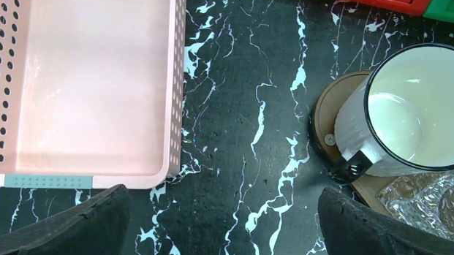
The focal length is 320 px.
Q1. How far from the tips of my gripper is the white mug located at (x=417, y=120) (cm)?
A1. 23.4cm

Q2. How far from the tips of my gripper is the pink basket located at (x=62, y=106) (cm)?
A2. 29.2cm

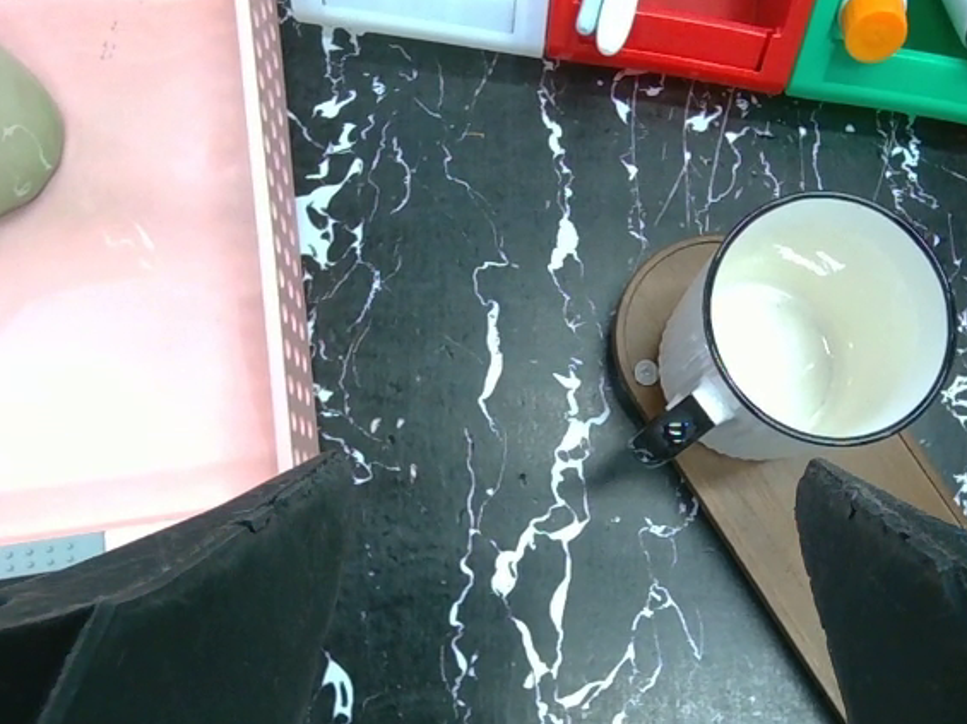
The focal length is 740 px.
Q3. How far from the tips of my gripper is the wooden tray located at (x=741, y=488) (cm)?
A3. 19.8cm

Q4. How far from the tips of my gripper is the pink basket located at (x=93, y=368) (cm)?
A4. 29.5cm

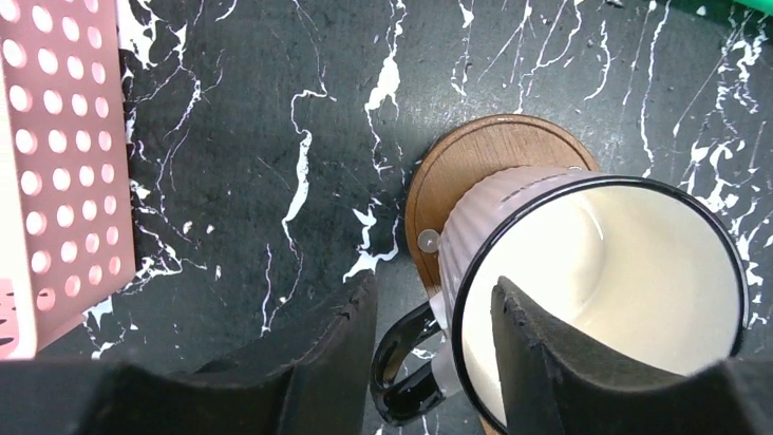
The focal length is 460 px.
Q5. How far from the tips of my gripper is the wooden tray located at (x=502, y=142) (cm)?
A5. 9.4cm

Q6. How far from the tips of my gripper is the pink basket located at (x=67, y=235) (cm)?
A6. 15.0cm

